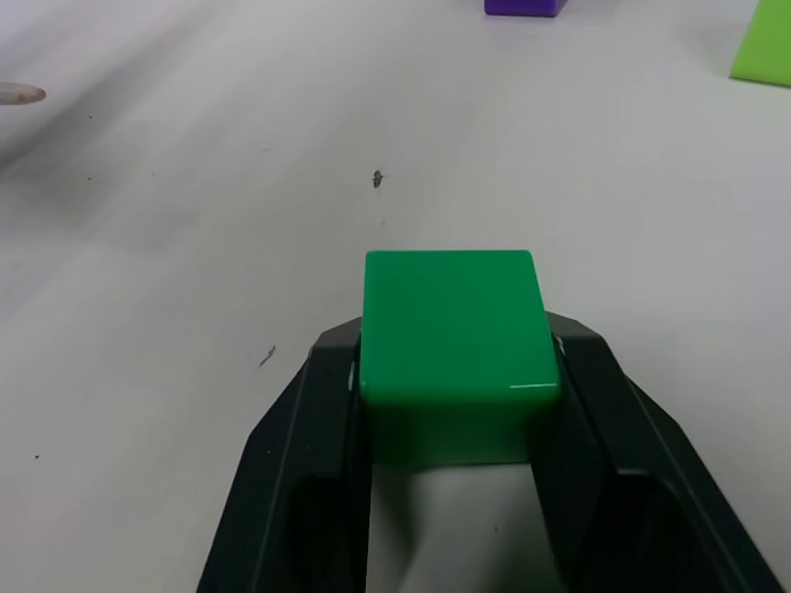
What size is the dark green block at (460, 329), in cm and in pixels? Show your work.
Physical size ≈ 3.8 cm
Opposite edges: (460, 251), (460, 465)
Size in pixels = 465 − 251 = 214 px
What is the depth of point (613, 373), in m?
0.068
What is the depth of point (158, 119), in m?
0.198
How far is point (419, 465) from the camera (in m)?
0.088
